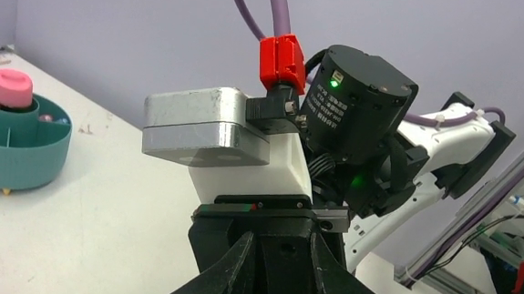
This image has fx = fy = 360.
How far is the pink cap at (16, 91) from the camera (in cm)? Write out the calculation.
Physical span: about 5.1 cm
Opposite edges: (16, 69), (16, 108)
Span in pixels = 108 - 69 = 39 px
Depth = focal length * physical span / span in pixels = 360 * 5.1 / 39 = 47.1 cm
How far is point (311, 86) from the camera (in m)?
0.22
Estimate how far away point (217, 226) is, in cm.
16.3
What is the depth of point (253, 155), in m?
0.14
